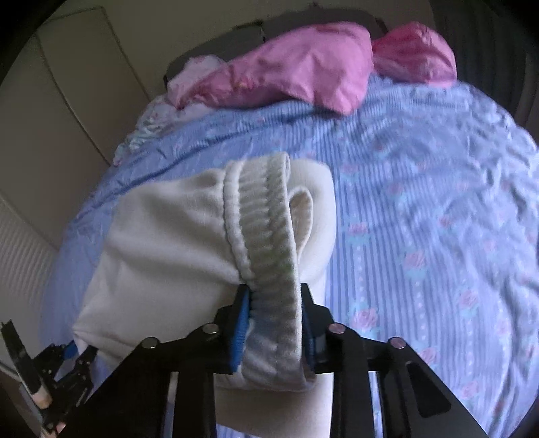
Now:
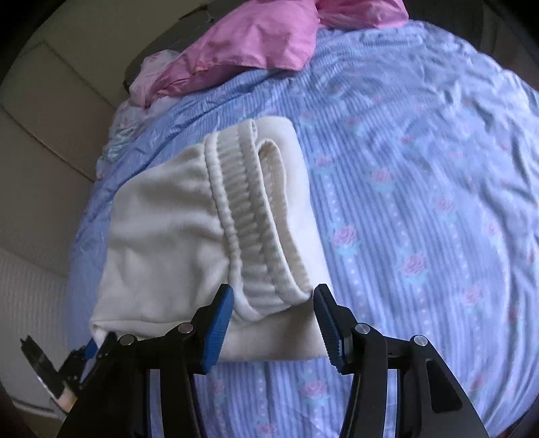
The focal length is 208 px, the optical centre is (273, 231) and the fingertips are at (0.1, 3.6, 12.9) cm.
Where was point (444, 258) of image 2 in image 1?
[454, 356]
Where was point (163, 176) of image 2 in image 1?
[174, 197]
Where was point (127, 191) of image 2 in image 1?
[135, 198]
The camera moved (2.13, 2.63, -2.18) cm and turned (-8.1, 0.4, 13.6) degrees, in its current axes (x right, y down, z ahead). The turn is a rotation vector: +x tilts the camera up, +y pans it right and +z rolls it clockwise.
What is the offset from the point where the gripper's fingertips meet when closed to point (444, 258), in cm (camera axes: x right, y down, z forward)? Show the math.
Same point in image 1: (454, 356)
Lens distortion: too large to triangulate
Depth ≈ 12.7 cm
Right of the camera ≈ 14.1 cm
Down from the camera ≈ 2.3 cm
From the fingertips = (right, down, depth) - fingertips = (14.1, 2.3, 12.7) - (0.1, 3.6, 12.9) = (14.0, -1.3, -0.2) cm
Between the fingers? no
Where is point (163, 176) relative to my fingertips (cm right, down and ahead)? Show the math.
Same point in image 1: (174, 197)
Lens distortion: too large to triangulate
Depth ≈ 19.6 cm
Right of the camera ≈ -11.8 cm
Down from the camera ≈ -5.9 cm
From the fingertips = (right, down, depth) - fingertips = (-11.8, -5.9, 19.6) - (0.1, 3.6, 12.9) = (-11.9, -9.5, 6.7) cm
Between the fingers? no
